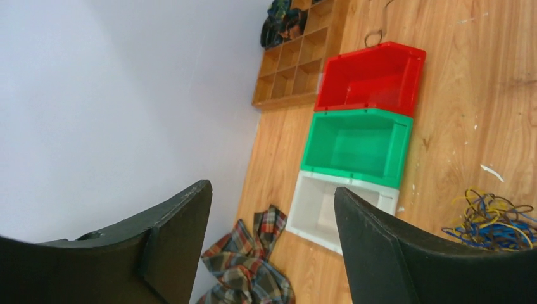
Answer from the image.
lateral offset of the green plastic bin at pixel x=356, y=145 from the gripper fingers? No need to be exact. Right: 16 centimetres.
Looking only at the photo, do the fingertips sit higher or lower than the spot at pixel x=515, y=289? Higher.
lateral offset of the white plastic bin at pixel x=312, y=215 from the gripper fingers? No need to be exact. Right: 8 centimetres.
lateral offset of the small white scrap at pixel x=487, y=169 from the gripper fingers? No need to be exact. Right: 30 centimetres.
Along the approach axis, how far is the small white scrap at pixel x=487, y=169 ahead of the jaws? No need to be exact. 15 centimetres.
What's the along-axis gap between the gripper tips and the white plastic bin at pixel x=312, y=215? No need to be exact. 19 centimetres.
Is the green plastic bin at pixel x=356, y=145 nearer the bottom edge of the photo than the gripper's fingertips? No.
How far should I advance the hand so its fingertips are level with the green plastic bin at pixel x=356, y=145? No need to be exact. 29 centimetres.
